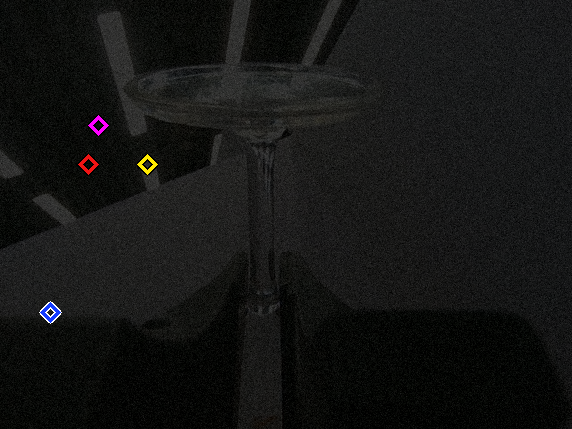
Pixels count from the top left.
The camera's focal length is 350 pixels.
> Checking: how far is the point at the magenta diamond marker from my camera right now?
Approximately 250 centimetres.
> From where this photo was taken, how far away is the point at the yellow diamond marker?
Maybe 333 centimetres.
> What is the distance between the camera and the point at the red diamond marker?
It's about 287 centimetres away.
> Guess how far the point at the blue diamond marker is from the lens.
About 82 centimetres.
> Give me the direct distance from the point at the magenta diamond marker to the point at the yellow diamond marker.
About 85 centimetres apart.
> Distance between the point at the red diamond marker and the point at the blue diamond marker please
My estimate is 240 centimetres.
